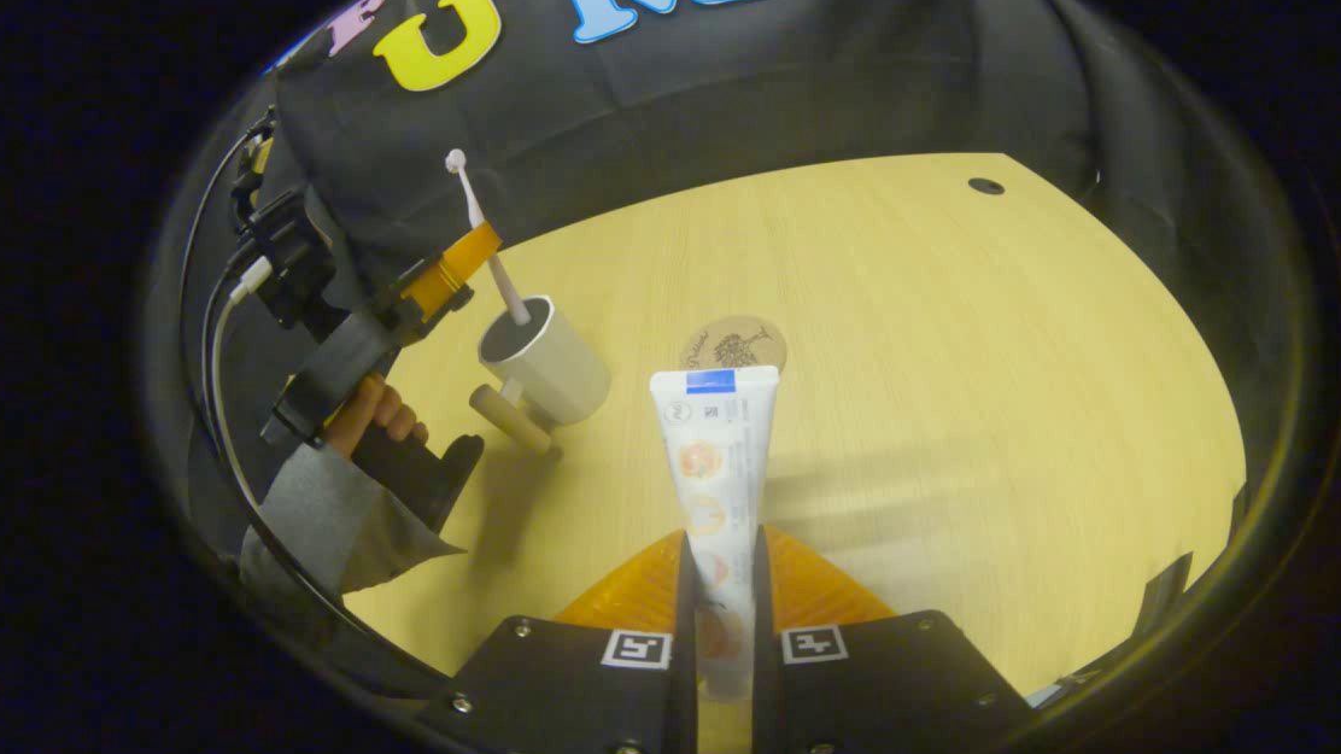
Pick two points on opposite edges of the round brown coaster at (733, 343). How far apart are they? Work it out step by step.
Physical span: about 8.6 cm
Edges: (688, 343), (785, 342)
Span in the image = sqrt((785 - 688)^2 + (343 - 342)^2) = 97 px
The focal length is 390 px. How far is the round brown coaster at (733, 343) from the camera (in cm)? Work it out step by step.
Distance = focal length * physical span / span in the image = 390 * 8.6 / 97 = 34.6 cm
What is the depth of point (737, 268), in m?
0.409
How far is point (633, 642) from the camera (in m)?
0.063
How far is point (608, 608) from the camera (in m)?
0.082
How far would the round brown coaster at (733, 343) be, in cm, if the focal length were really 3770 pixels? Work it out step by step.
Distance = focal length * physical span / span in the image = 3770 * 8.6 / 97 = 334.2 cm
